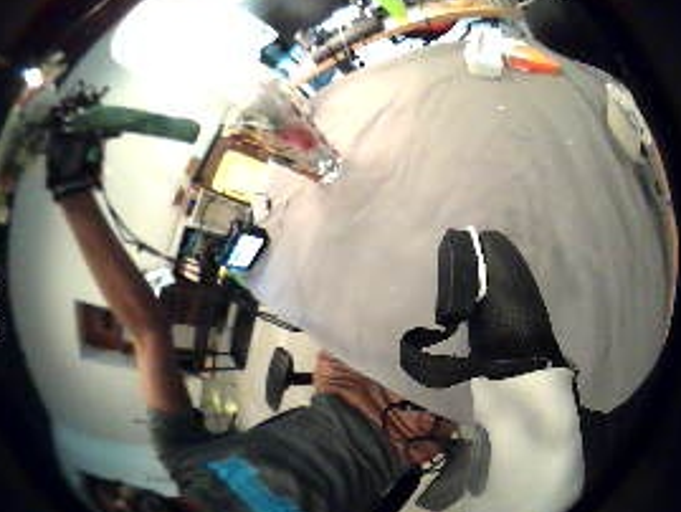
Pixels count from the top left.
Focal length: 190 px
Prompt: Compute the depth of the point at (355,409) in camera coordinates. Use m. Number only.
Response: 0.358

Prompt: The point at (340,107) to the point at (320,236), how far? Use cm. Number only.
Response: 50.2

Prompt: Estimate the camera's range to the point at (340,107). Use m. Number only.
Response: 0.577

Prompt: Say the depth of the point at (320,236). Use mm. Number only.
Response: 413

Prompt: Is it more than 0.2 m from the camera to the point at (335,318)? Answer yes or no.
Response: Yes.

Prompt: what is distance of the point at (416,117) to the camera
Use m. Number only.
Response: 0.345

